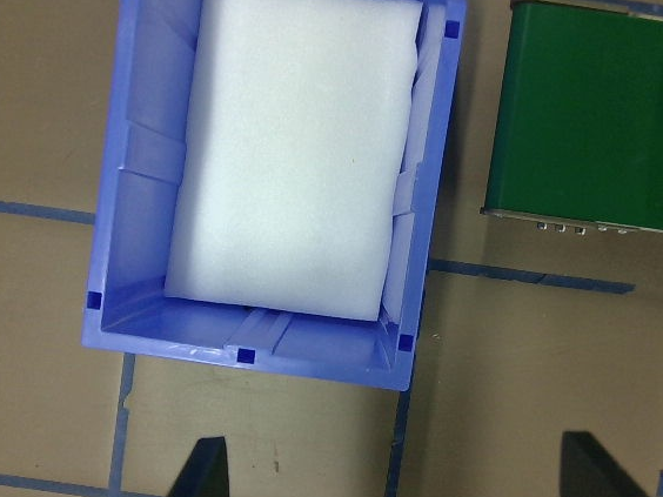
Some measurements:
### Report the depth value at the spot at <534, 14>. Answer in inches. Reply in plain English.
In this image, the depth of the spot at <534, 14> is roughly 15.1 inches.

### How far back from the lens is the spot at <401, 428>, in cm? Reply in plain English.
The spot at <401, 428> appears at a camera distance of 47.1 centimeters.

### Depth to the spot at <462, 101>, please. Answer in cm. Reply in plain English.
The z-distance from the camera to the spot at <462, 101> is 45.7 centimeters.

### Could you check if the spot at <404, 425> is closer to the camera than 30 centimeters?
No

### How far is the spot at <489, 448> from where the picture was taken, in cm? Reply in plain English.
Along the camera's viewing axis, the spot at <489, 448> is 46.9 centimeters out.

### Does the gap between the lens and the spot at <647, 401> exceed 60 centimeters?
No

